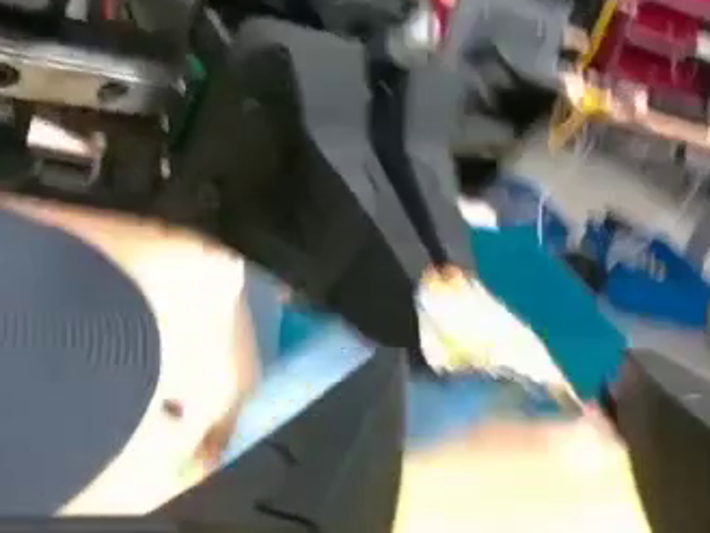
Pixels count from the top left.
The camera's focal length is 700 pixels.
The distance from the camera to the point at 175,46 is 16 centimetres.
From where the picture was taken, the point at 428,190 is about 15 centimetres away.
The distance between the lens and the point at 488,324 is 14 centimetres.
